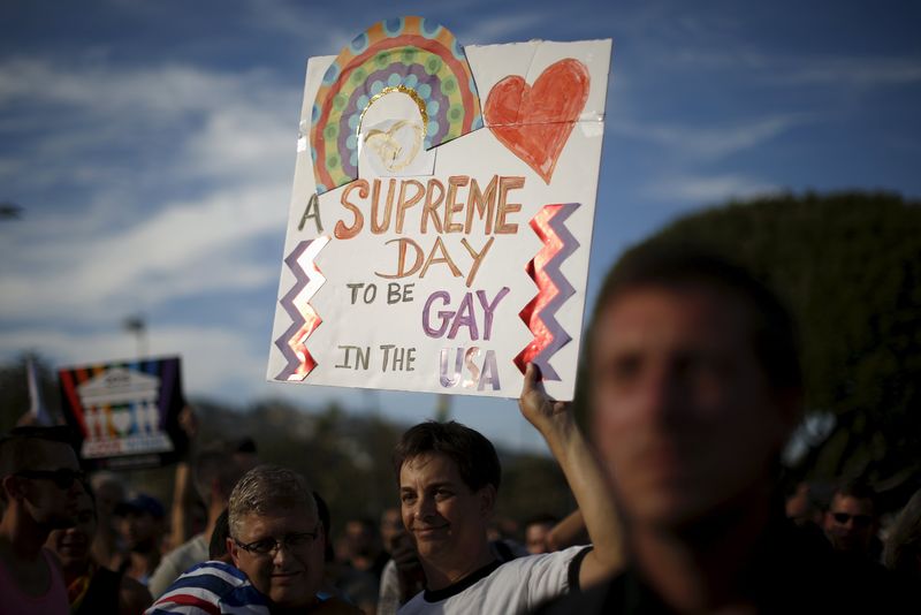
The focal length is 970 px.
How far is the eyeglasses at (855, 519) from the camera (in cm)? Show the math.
Opposite edges: (832, 516), (872, 521)
Actual size ≈ 24.7 cm
Size in the image = sqrt((872 - 832)^2 + (521 - 516)^2) = 40 px
Distance from the camera = focal length * actual size / size in the image = 970 * 24.7 / 40 = 599.0 cm
